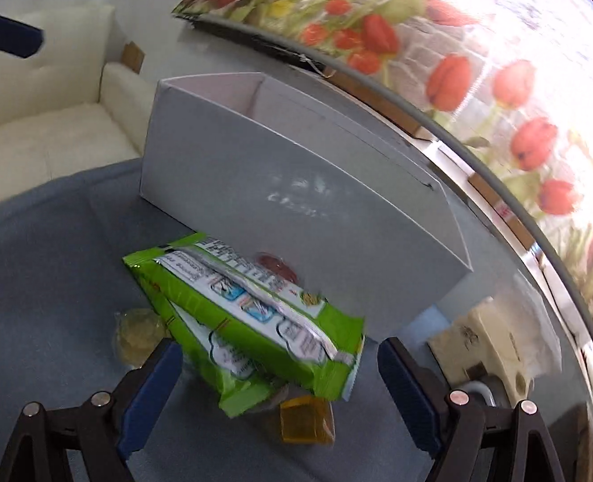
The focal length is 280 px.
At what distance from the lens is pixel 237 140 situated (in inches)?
7.10

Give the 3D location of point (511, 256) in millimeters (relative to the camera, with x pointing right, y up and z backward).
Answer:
(347, -14, -342)

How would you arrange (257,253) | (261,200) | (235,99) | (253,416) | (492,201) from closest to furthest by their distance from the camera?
(253,416) → (261,200) → (257,253) → (235,99) → (492,201)

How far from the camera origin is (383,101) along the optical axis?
0.455 m

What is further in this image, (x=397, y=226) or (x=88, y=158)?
(x=88, y=158)

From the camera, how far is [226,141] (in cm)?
18.3

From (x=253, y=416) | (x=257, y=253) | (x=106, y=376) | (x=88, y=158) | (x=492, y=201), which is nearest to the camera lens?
(x=106, y=376)

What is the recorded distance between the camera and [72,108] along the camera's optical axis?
0.711 meters

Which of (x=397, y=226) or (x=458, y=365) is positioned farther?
(x=458, y=365)

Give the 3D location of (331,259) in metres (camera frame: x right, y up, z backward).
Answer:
(0.027, -0.014, -0.211)

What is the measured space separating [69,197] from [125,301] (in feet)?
0.433

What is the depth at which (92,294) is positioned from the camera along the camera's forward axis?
6.05 inches

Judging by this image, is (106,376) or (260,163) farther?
(260,163)

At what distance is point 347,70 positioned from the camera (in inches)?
14.47

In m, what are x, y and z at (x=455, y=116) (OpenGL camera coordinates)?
(0.224, 0.179, -0.309)

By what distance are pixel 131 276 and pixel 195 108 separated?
13.4cm

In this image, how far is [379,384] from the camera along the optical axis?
214 millimetres

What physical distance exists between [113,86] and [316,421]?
1.176 metres

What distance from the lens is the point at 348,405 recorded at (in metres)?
0.187

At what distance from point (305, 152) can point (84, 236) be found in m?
0.189

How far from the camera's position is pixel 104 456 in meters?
0.037

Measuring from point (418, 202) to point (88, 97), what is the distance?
4.113 ft

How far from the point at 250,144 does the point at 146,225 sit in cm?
12.1
